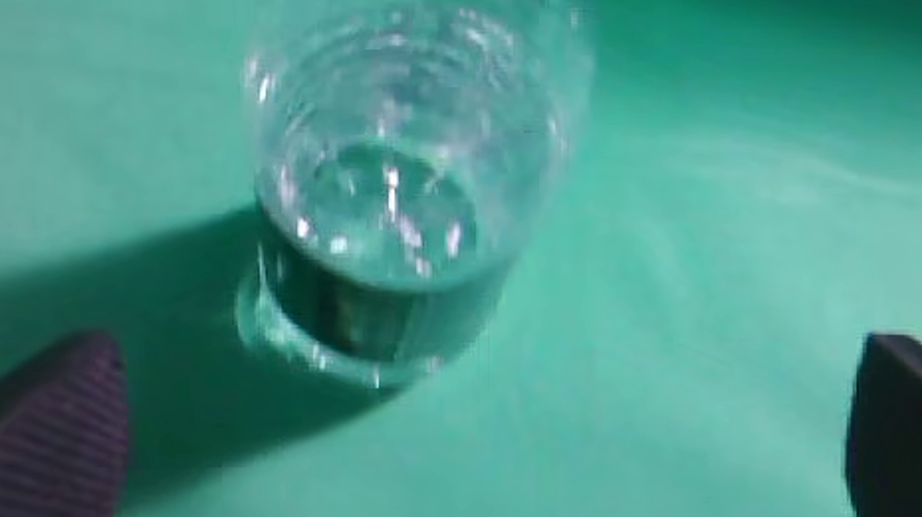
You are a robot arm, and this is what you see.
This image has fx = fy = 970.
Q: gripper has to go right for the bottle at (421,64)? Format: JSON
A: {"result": false}
